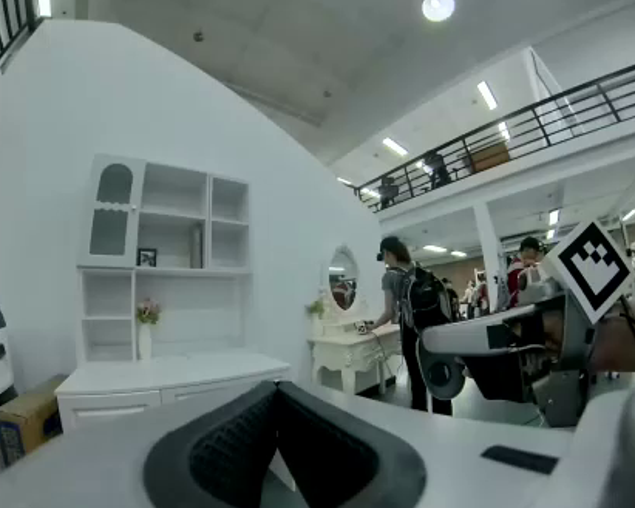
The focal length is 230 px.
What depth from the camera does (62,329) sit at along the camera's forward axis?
768 millimetres

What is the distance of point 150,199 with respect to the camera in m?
1.271

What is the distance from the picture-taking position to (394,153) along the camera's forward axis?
23.511ft

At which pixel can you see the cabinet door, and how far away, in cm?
(112,212), 91.5 cm

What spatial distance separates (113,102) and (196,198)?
102.5cm

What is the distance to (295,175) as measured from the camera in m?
2.201

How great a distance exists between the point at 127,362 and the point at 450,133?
7.855 metres

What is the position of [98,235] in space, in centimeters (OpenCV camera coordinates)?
(-107.6, -11.3, 85.2)

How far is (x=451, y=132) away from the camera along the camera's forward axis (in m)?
5.803

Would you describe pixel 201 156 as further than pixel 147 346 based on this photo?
Yes

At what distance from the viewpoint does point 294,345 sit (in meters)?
1.791

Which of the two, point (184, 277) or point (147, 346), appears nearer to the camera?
point (147, 346)

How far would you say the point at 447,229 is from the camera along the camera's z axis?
5126mm

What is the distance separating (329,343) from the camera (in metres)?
1.758

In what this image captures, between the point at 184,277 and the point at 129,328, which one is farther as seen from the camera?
the point at 184,277

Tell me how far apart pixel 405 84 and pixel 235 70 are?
147.61 inches

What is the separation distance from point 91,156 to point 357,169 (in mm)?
7348

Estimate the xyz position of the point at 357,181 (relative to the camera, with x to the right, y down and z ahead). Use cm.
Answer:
(135.7, -239.6, 769.2)
